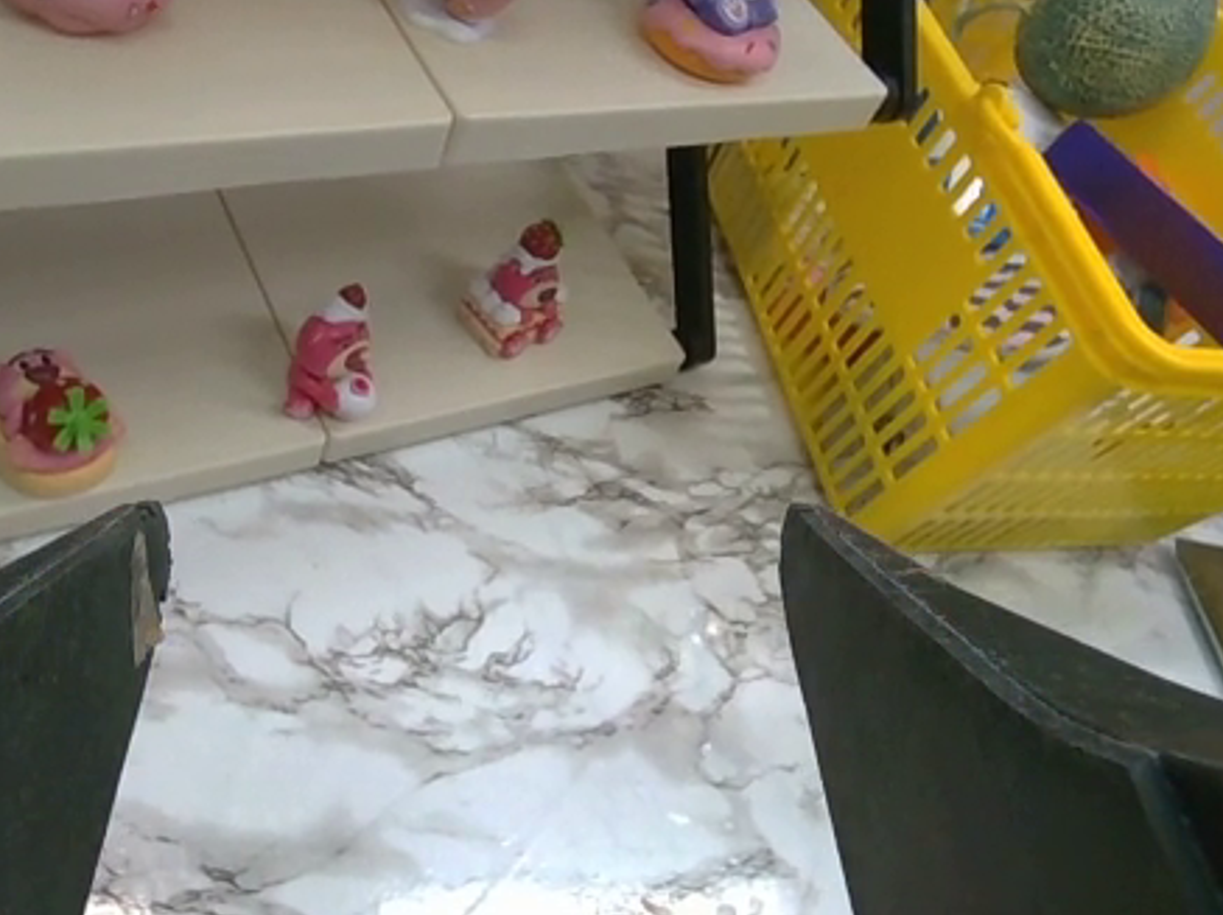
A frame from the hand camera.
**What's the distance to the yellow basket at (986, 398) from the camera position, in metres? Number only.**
0.543

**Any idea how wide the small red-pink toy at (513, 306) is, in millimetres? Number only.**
60

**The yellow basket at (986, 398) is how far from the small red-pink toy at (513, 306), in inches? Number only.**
9.6

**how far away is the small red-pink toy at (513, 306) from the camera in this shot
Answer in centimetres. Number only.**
57.9

